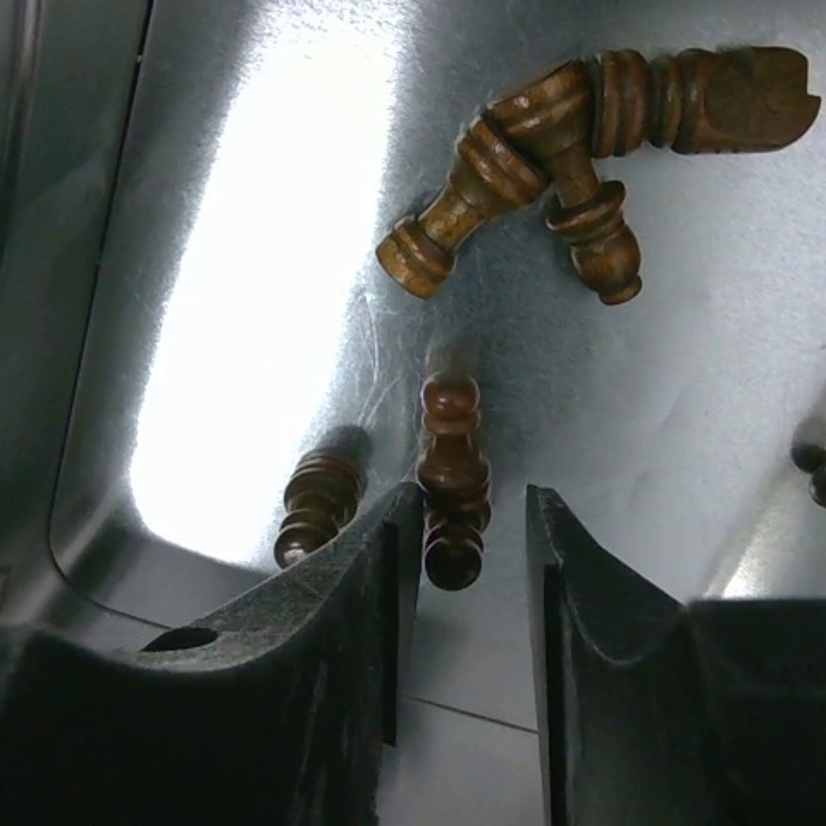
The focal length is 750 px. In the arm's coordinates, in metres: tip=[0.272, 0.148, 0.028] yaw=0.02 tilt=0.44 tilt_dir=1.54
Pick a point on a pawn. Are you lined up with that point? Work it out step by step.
Pawn: at (451, 431)
Where the gripper would land: (473, 503)
Error right in the picture ~ -0.004 m
Error up in the picture ~ 0.013 m
Picture right, in the arm's axes = (cos(yaw), sin(yaw)) = (cos(0.02), sin(0.02)) = (1.000, 0.020)
Picture up, in the arm's axes = (-sin(yaw), cos(yaw)) = (-0.020, 1.000)
Move = error right * picture right + error up * picture up = -0.004 * (1.000, 0.020) + 0.013 * (-0.020, 1.000) = (-0.004, 0.013) m
New position = tip + move = (0.272, 0.148) + (-0.004, 0.013) = (0.268, 0.161) m
Distance to move = sqrt((-0.004)**2 + 0.013**2) = 0.014 m
Lined up (within 0.02 m)? 0.014 < 0.02, so yes
